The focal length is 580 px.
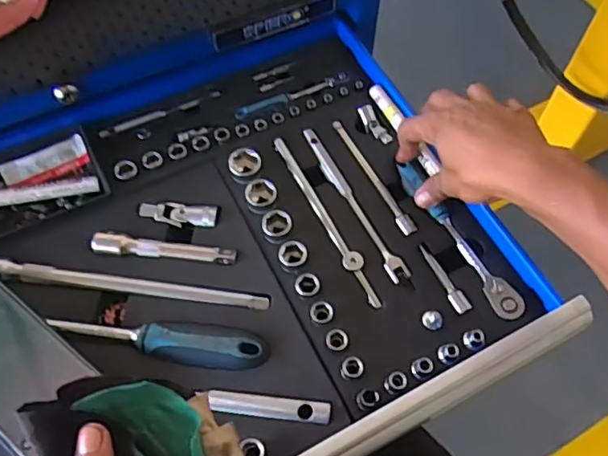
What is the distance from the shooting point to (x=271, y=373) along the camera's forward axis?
47.0 cm

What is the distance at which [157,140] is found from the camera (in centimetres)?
56.8

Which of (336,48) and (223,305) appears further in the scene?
(336,48)

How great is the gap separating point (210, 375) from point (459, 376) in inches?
7.62

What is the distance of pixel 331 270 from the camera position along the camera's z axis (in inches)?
19.68

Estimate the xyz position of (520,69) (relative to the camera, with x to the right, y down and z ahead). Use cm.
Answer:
(59.7, -43.7, 158.2)

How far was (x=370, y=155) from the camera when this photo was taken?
56.3 cm

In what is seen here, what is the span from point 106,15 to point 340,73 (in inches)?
8.93

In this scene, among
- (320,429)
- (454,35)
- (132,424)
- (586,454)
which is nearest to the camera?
(132,424)

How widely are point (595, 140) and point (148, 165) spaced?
4.095 feet

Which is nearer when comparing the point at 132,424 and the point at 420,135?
the point at 132,424

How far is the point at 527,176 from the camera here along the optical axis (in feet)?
1.292

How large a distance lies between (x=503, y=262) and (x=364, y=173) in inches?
5.99

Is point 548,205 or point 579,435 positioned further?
point 579,435

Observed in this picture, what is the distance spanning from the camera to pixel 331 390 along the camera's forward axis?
0.458 m

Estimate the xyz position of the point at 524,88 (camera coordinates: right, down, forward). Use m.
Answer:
(0.613, -0.387, 1.595)

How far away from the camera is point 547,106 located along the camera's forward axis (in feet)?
4.499

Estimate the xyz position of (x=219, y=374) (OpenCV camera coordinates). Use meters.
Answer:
(-0.066, 0.116, 0.465)

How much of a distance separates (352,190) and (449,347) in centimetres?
16.9

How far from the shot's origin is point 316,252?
50.9 cm

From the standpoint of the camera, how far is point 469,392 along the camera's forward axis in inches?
17.37

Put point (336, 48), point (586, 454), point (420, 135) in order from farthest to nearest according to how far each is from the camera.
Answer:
1. point (586, 454)
2. point (336, 48)
3. point (420, 135)

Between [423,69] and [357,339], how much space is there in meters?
1.458
